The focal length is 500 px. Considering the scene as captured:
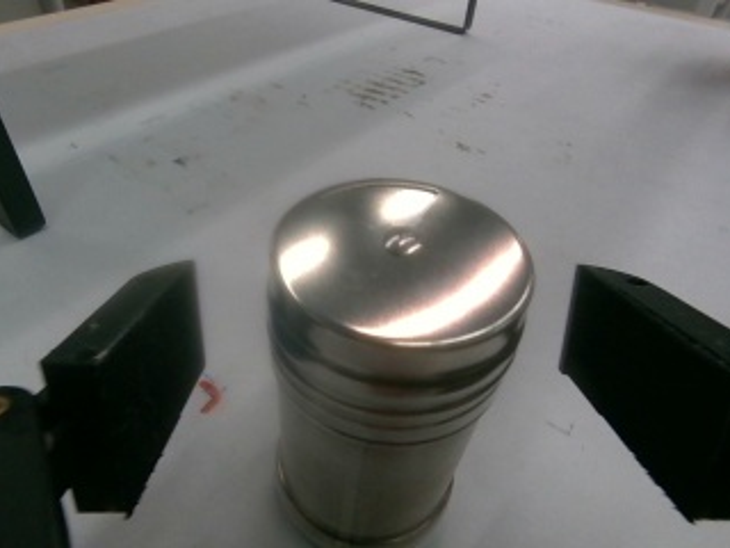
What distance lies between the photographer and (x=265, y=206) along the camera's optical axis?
21.5 centimetres

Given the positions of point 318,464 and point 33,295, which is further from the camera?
point 33,295

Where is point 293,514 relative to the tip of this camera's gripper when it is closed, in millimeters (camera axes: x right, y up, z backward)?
(-19, -50, -3)

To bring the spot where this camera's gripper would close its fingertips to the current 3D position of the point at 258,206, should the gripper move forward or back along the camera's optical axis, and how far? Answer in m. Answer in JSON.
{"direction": "forward", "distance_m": 0.101}

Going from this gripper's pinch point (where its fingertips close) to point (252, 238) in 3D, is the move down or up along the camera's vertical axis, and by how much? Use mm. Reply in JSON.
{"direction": "up", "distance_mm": 22}

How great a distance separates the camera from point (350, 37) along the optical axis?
1.275 feet

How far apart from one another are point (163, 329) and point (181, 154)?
182 millimetres

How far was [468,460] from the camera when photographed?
0.453ft

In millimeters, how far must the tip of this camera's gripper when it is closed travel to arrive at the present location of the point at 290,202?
117

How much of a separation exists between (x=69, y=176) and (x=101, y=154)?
0.022 meters

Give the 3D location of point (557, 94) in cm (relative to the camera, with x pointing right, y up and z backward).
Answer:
(12.6, 11.8, -33.3)

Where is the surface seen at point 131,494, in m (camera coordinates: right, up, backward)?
(-0.035, -0.033, -0.072)

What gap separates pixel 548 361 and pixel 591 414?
0.020 metres

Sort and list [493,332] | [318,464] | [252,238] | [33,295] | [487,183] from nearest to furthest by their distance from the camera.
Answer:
[493,332] → [318,464] → [33,295] → [252,238] → [487,183]

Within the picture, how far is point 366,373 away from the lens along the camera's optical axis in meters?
0.067

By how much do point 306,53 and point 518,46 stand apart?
0.171m

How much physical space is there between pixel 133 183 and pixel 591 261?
201 mm

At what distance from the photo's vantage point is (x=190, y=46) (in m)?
0.351

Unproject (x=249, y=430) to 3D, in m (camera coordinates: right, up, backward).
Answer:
(-0.033, -0.044, -0.138)

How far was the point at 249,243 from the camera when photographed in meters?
0.196

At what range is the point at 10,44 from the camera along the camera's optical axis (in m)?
0.330

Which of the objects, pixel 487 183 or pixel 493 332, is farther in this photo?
pixel 487 183

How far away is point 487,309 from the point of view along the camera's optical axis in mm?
70

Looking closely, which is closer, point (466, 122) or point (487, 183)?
point (487, 183)

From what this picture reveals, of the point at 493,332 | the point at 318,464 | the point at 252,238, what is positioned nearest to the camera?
the point at 493,332

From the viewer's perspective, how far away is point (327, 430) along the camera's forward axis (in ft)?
0.259

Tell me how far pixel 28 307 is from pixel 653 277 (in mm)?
233
